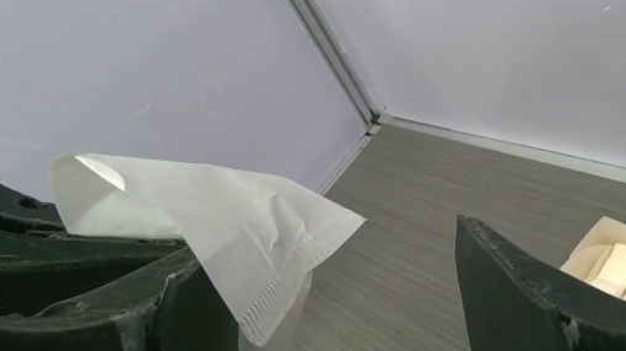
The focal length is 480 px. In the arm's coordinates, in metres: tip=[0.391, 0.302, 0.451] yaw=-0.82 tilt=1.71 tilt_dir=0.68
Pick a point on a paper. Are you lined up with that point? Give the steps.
Paper: at (259, 231)
Going straight down, the gripper lands: below the picture
Offset right in the picture ≈ -0.021 m
Offset up in the picture ≈ -0.009 m, ignoring height (the point only appears above the landing spot because of the viewpoint)
Picture right, in the arm's axes = (cos(yaw), sin(yaw)) = (cos(-0.82), sin(-0.82)) = (0.682, -0.731)
Picture up, in the arm's axes = (-sin(yaw), cos(yaw)) = (0.731, 0.682)
Move = offset right × picture right + offset up × picture up = -0.021 × (0.682, -0.731) + (-0.009) × (0.731, 0.682) = (-0.021, 0.009) m
New position = tip + move = (0.391, 0.302) + (-0.021, 0.009) = (0.370, 0.311) m
Length of the move = √((-0.021)² + 0.009²) = 0.023 m
Lined up (within 0.02 m)? 0.023 ≥ 0.02, so no
